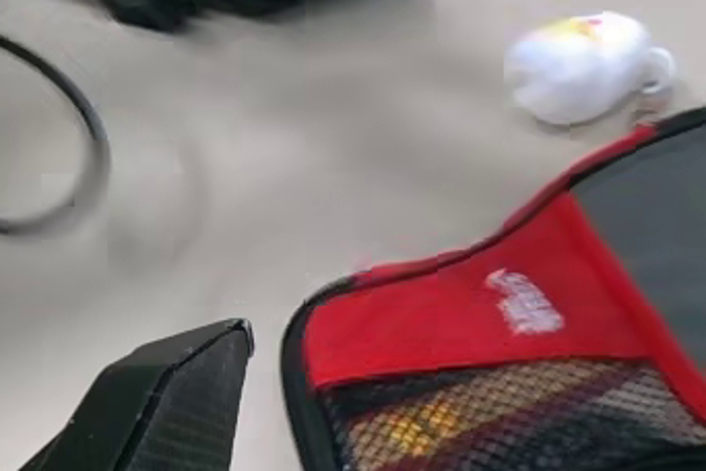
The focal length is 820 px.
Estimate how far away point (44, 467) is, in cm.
6.7
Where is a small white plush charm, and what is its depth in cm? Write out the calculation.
Location: (585, 67)
Endpoints: (510, 93), (655, 46)
Size in pixels = √((655 - 510)² + (93 - 46)²) = 152 px
Actual size ≈ 6.7 cm
Depth = focal length × actual size / size in pixels = 820 × 6.7 / 152 = 36.1 cm
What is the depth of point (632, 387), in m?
0.243
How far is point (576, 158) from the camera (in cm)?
34.7
